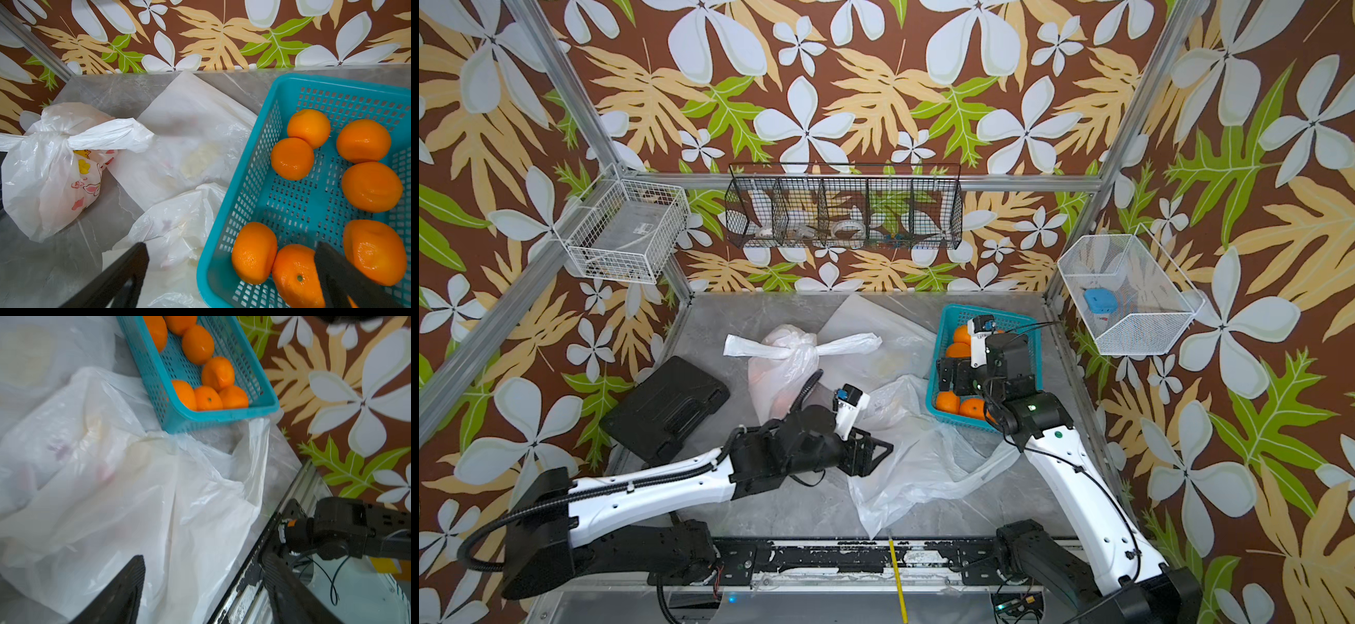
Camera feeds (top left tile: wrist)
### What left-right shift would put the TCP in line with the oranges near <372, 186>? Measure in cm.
21.0 to the right

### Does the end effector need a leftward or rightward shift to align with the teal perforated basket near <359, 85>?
right

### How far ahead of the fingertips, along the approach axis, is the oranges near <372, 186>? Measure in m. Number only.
0.150

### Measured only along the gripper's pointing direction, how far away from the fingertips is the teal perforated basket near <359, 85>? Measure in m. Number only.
0.235

